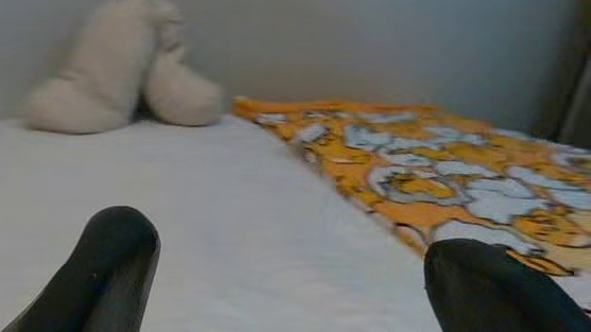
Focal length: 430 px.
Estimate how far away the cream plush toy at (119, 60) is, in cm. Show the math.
Actual span ≈ 28.3 cm
Endpoints: (115, 0), (124, 125)
Span in pixels = √((124 − 115)² + (125 − 0)²) = 125 px
Distance = focal length × actual span ÷ span in pixels = 430 × 28.3 ÷ 125 = 97.4 cm
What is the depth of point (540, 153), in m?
1.05
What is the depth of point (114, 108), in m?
1.00
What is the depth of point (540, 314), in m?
0.07
